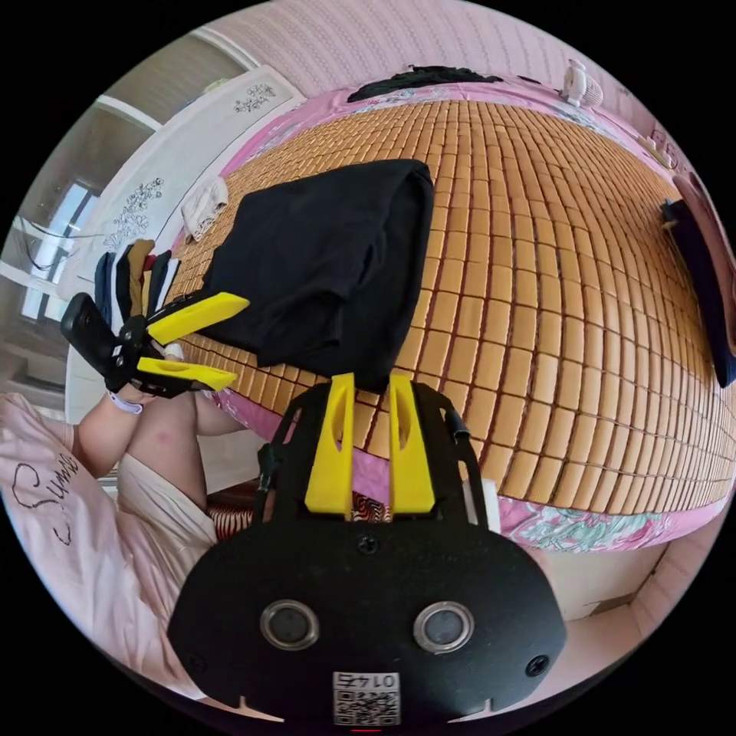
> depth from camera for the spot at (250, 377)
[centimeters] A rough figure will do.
approx. 23 cm
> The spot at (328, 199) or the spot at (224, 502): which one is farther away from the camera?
the spot at (224, 502)
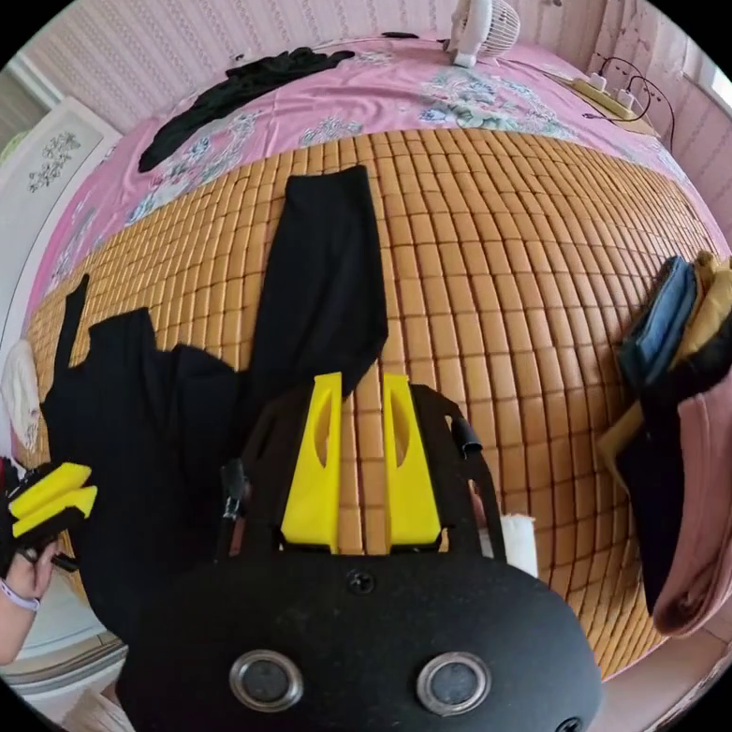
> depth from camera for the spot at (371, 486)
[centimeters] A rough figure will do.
approx. 19 cm
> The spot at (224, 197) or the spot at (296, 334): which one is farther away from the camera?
the spot at (224, 197)
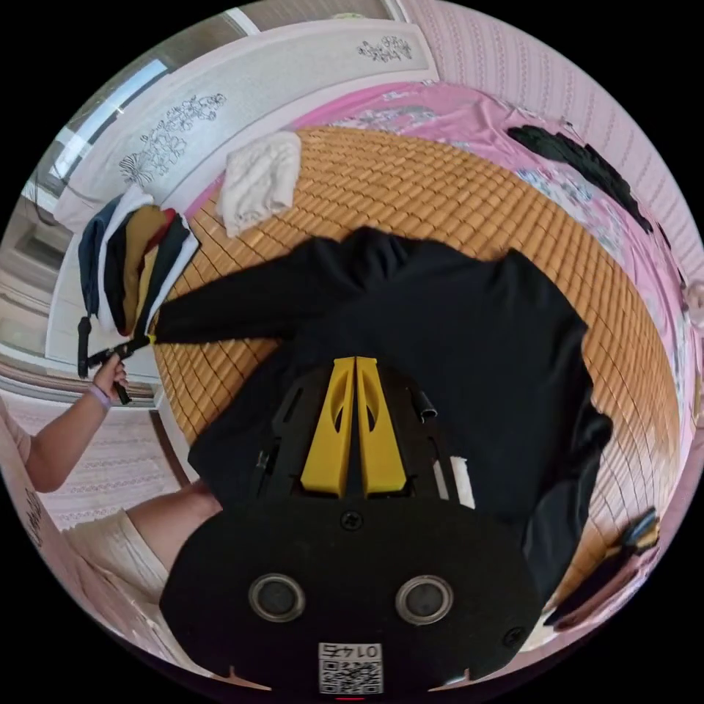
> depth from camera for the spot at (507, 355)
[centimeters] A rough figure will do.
approx. 18 cm
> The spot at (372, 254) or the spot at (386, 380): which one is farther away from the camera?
the spot at (372, 254)
